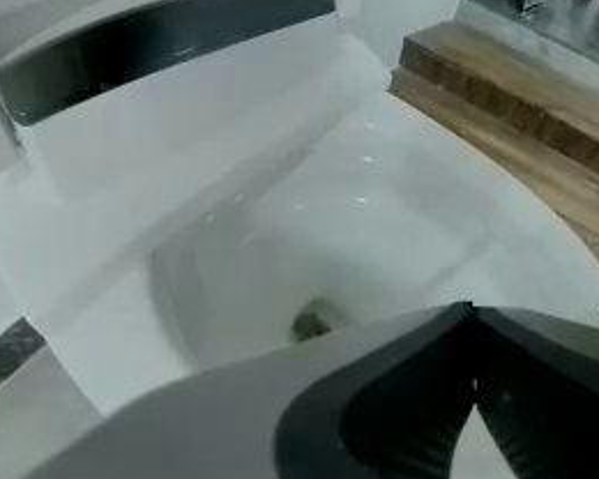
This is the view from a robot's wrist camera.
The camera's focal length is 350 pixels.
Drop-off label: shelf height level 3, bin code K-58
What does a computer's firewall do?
A firewall monitors network traffic and blocks connections that its rules do not allow.

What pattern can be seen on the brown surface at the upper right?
Wood grain

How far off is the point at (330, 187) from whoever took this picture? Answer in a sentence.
The point at (330, 187) lies at roughly 0.456 m from the camera.

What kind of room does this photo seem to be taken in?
Probably a bathroom

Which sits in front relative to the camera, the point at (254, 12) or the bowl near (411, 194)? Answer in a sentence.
For the point at (254, 12) versus the bowl near (411, 194), closer to the camera is the point at (254, 12).

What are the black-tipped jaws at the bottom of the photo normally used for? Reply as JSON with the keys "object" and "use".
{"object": "gripper jaws", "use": "grasping and holding things"}

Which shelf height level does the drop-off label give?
The label gives shelf height level 3.

